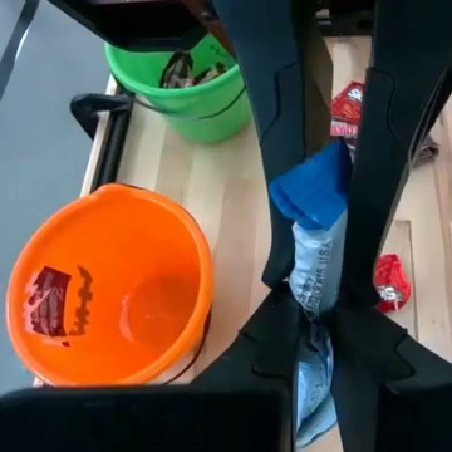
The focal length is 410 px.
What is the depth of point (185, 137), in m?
0.508
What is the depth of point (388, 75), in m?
0.084
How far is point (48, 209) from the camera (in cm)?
146.3
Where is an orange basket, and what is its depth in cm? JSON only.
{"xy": [109, 286], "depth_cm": 42.6}
